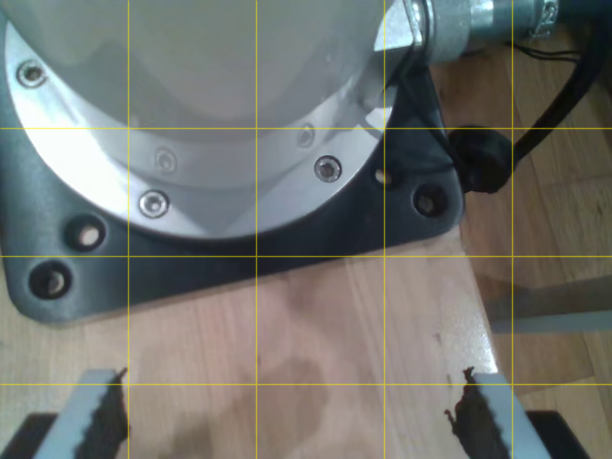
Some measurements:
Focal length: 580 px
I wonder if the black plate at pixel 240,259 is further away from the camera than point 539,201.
No.
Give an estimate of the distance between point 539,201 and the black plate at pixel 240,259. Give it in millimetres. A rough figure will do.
1021 mm.
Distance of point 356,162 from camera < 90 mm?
No.
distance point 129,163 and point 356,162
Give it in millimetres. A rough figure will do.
68 mm.
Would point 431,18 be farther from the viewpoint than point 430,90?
No.
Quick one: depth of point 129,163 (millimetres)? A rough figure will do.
167 mm.
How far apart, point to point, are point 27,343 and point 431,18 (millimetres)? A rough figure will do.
150 mm.
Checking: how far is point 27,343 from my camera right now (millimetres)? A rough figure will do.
176 mm.
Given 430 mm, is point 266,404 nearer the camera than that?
Yes.
